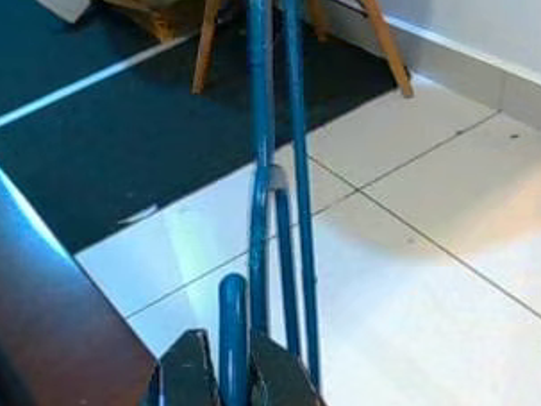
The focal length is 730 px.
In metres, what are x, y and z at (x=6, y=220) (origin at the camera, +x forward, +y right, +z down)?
(0.304, -0.115, 0.007)

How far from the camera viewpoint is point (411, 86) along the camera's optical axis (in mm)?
1663

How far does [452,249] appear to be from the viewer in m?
1.286

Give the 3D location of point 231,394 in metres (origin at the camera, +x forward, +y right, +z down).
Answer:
(0.089, -0.005, 0.024)

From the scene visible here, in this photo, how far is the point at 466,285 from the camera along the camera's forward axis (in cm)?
122.5

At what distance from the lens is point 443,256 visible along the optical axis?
127.9cm

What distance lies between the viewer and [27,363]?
0.764ft

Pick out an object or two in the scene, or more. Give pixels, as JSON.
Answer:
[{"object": "blue wire hanger", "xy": [261, 106]}]

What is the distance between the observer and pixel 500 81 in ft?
5.029

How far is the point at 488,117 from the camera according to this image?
1.532m

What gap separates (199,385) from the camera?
85mm
